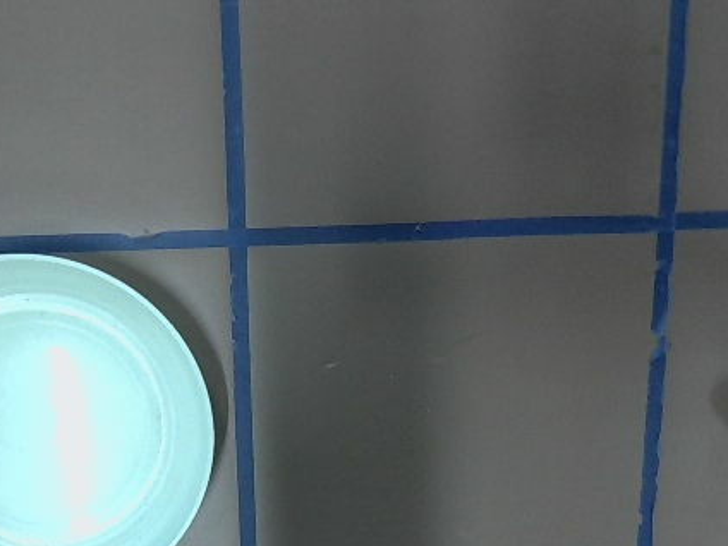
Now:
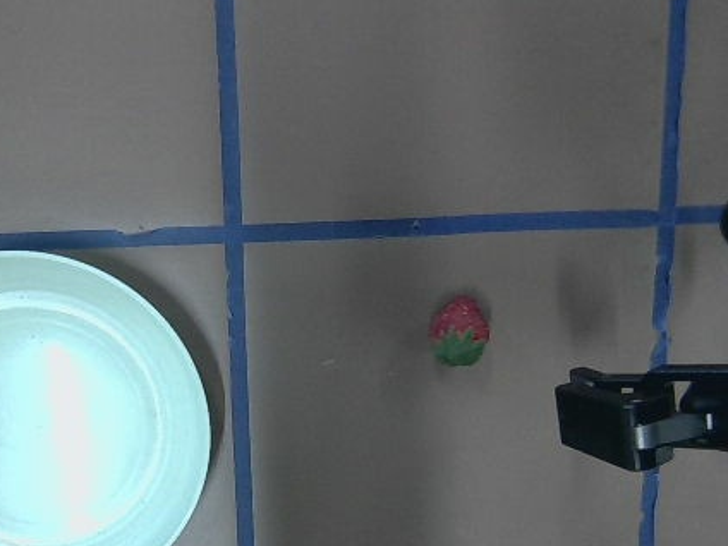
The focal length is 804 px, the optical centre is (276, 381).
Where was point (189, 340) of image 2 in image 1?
[193, 343]
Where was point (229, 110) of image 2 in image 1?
[233, 116]
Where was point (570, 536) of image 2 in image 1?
[570, 538]
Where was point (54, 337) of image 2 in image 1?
[59, 339]
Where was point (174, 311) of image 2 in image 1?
[178, 314]
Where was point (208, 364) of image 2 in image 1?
[212, 367]
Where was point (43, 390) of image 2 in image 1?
[48, 392]
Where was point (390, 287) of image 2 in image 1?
[392, 291]
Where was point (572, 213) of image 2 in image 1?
[573, 219]
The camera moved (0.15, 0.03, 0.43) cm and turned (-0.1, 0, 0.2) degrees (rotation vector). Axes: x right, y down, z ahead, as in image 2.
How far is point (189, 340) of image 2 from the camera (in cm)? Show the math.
Same point in image 1: (193, 343)
Lens distortion: small
With the camera's turn undone = (193, 343) rotated by (0.1, 0, -0.2) degrees = (193, 342)
Disparity in x = 193 - 189 = 4 px, too small to triangulate
Depth ≈ 44.8 cm
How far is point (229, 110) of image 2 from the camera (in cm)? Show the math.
Same point in image 1: (233, 116)
Lens distortion: small
With the camera's turn undone = (233, 116) rotated by (0.1, 0, -0.2) degrees = (232, 115)
Disparity in y = 115 - 110 = 5 px, too small to triangulate
Depth ≈ 42.3 cm
